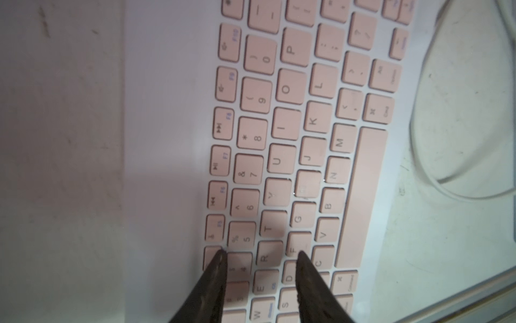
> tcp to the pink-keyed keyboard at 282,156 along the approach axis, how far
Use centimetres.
2 centimetres
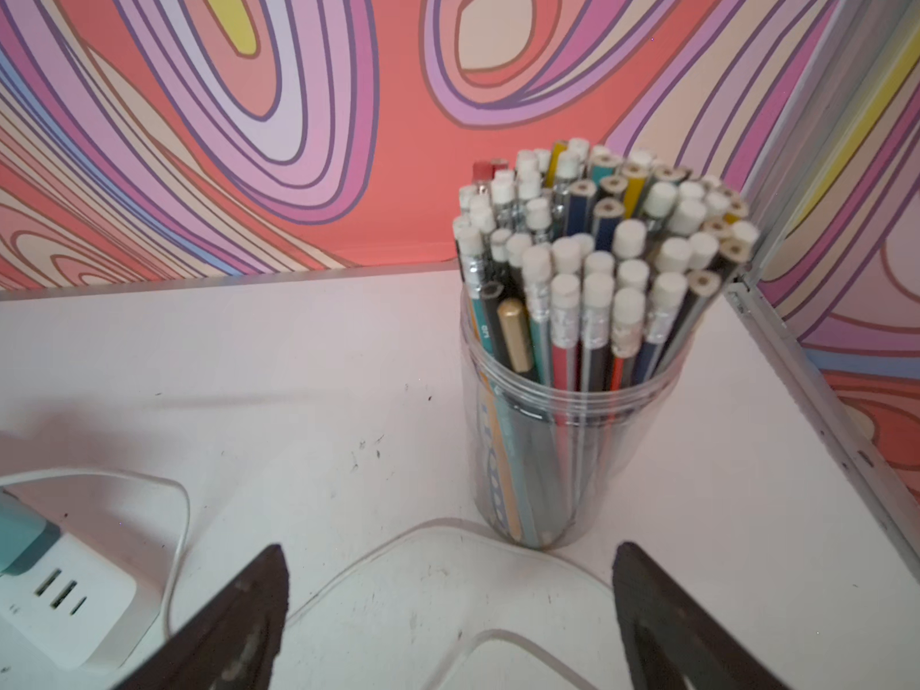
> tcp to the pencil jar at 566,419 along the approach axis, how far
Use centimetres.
4 centimetres
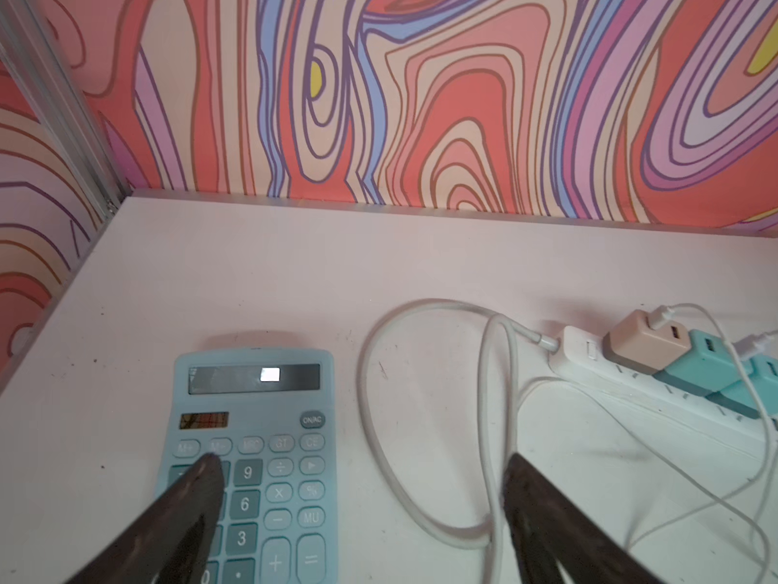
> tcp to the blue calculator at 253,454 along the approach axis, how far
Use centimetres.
9 centimetres
